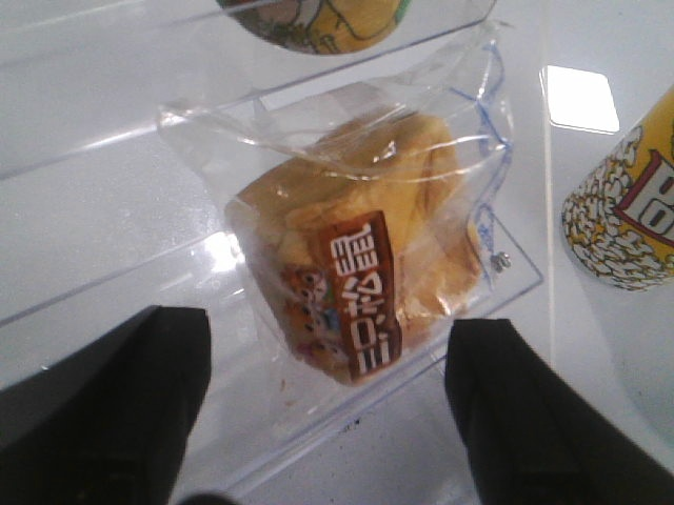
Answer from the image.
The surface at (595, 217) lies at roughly 0.342 metres from the camera.
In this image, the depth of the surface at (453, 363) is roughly 0.103 metres.
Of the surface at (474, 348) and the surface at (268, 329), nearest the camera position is the surface at (474, 348).
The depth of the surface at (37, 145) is 0.337 metres.
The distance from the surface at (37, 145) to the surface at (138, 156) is 0.062 metres.
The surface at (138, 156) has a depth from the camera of 0.346 metres.
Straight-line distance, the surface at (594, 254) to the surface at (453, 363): 0.293 metres.
